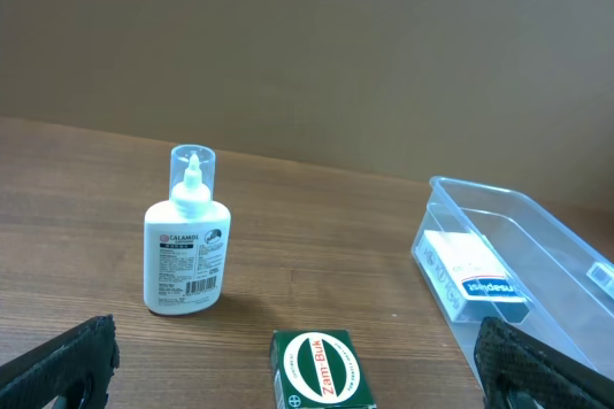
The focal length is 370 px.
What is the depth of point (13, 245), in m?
0.337
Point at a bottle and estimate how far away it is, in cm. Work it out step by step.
Pixel: (186, 220)
Edge pixels: (144, 229), (229, 229)
Span in the image = 229 - 144 = 85 px
Actual span ≈ 6.0 cm
Depth = focal length * actual span / span in the image = 370 * 6.0 / 85 = 26.1 cm
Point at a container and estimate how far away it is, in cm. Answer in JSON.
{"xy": [577, 321], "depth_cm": 36.3}
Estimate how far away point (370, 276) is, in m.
0.413
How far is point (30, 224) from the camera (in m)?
0.365
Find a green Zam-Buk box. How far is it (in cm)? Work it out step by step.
Pixel: (314, 359)
Edge pixels: (273, 369), (361, 369)
Span in the image = 361 - 273 = 88 px
Actual span ≈ 6.4 cm
Depth = focal length * actual span / span in the image = 370 * 6.4 / 88 = 26.9 cm
